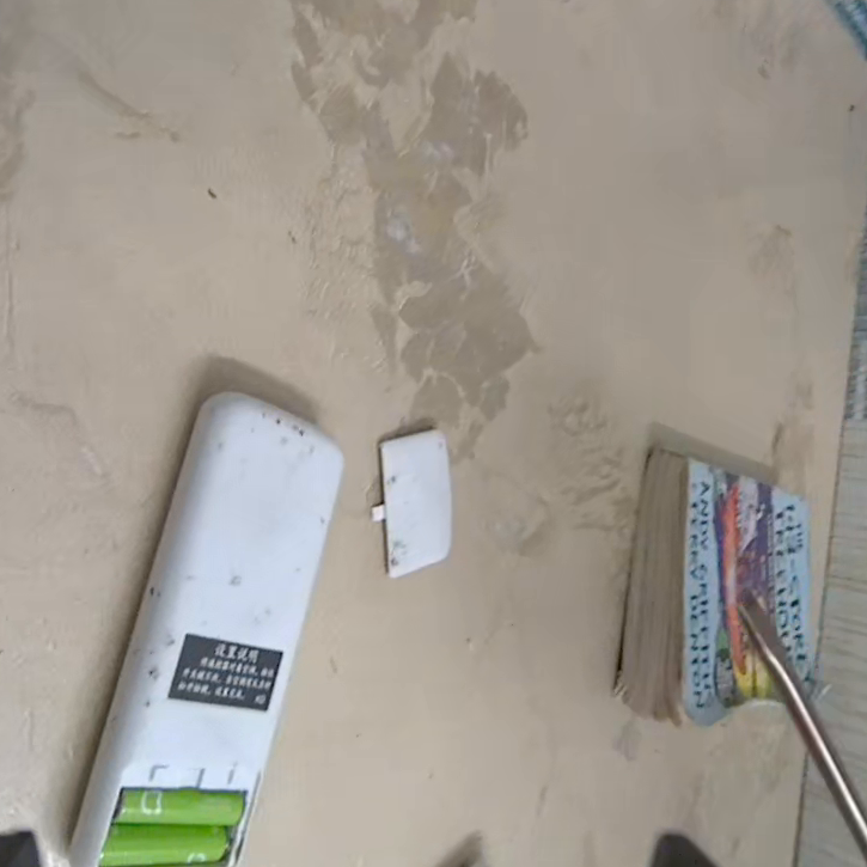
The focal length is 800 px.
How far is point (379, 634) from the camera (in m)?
0.30
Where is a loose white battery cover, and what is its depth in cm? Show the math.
Location: (415, 501)
Edges: (407, 429), (416, 570)
Span in the image = √((416 − 407)² + (570 − 429)²) = 141 px
Actual span ≈ 5.1 cm
Distance = focal length × actual span ÷ span in the image = 800 × 5.1 ÷ 141 = 28.9 cm
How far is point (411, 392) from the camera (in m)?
0.30
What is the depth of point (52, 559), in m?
0.21
